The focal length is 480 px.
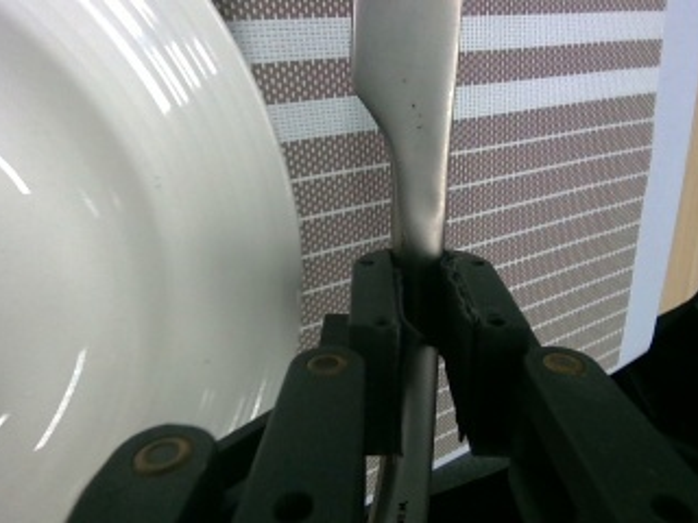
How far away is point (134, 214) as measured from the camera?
0.11 meters

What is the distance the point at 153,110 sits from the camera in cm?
10.1

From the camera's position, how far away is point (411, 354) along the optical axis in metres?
0.09

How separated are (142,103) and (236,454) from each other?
0.240 feet

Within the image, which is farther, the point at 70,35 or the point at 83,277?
the point at 83,277

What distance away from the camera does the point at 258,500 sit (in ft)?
0.16

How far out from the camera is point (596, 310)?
0.782 feet

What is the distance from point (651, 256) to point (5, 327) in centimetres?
27.9

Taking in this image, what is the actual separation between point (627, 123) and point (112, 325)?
0.22 m

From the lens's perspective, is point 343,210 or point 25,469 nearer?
point 25,469

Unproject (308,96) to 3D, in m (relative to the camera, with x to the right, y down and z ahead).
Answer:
(-0.012, -0.050, 0.143)

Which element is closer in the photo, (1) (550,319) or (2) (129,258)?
(2) (129,258)

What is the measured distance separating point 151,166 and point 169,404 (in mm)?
59

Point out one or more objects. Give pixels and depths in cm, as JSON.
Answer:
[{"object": "flat silver metal knife", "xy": [411, 120], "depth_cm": 8.1}, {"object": "striped placemat", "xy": [561, 153], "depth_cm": 19.6}]

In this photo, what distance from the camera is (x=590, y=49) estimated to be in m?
0.19

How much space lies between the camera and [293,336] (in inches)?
4.88

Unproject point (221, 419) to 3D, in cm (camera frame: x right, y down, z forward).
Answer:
(-3.2, 4.1, 12.4)

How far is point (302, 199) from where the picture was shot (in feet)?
0.50
